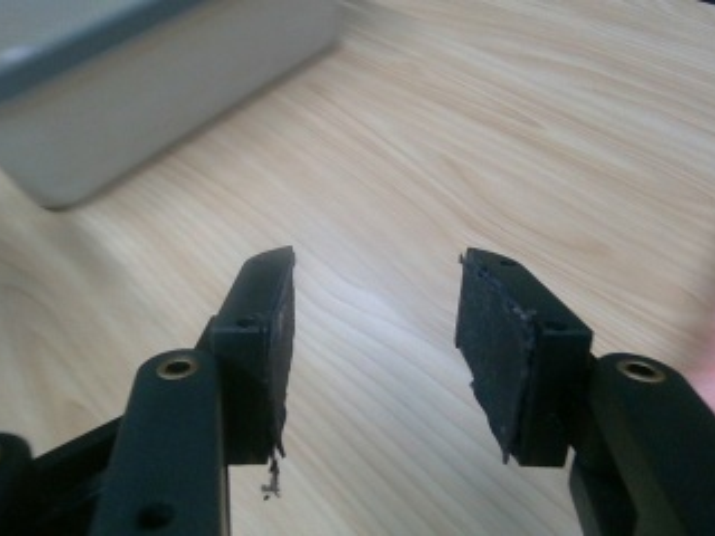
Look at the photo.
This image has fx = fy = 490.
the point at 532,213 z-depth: 25.1cm.
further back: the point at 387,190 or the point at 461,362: The point at 387,190.
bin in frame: True.
